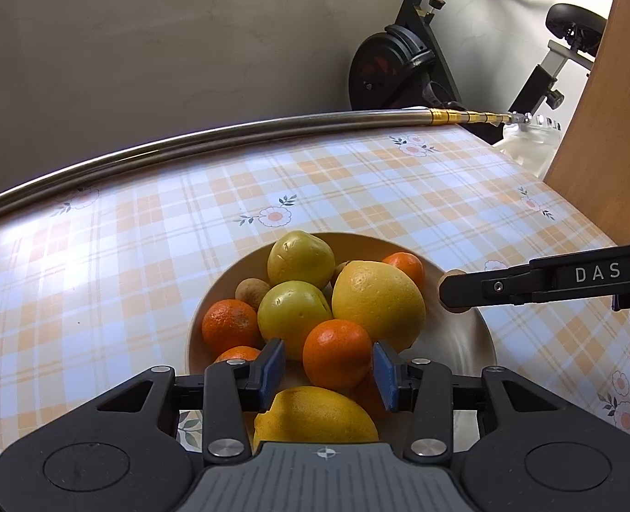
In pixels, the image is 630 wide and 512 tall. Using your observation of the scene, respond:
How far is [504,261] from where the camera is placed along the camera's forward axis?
302mm

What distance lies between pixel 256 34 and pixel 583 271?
1.406 metres

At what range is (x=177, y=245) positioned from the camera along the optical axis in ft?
0.933

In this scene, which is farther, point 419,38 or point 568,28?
point 419,38

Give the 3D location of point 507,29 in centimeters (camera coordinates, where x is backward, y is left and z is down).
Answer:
(-89.4, -68.0, -82.4)

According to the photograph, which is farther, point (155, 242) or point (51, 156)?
point (51, 156)

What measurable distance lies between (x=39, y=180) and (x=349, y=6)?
141.1 cm

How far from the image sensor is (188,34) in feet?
3.372

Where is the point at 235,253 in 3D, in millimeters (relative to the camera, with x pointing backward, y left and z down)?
(-284, 66, -2)

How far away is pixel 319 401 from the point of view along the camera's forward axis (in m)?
0.141

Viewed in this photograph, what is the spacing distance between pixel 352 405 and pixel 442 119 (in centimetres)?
52.4

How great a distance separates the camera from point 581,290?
107 millimetres

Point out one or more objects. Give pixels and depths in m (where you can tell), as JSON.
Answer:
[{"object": "mandarin", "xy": [337, 352], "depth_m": 0.153}, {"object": "exercise bike", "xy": [403, 69], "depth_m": 1.045}, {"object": "beige bowl", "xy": [460, 345], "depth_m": 0.221}, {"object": "metal pole", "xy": [241, 131], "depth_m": 0.403}, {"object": "wooden panel", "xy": [618, 138]}]

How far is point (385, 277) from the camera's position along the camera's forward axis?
0.658ft

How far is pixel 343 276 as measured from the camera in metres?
0.208

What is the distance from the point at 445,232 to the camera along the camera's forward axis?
0.324 metres

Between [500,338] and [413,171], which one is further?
[413,171]

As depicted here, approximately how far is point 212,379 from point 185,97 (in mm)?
1391
